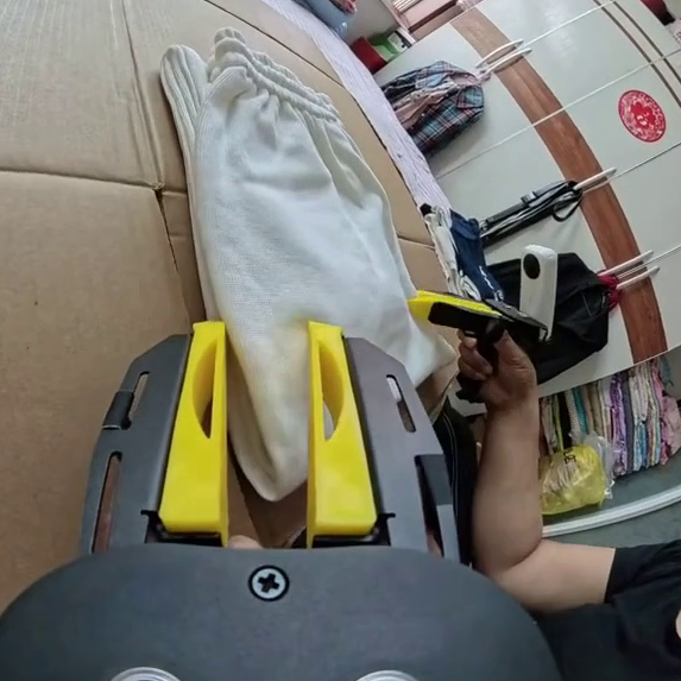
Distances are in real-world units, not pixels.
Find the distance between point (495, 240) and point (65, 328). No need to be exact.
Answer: The real-world distance between point (495, 240) and point (65, 328) is approximately 274 centimetres.
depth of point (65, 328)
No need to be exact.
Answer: The z-distance from the camera to point (65, 328) is 15 centimetres.
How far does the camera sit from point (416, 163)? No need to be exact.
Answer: The distance from the camera to point (416, 163) is 152 centimetres.
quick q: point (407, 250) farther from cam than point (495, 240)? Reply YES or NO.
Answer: NO
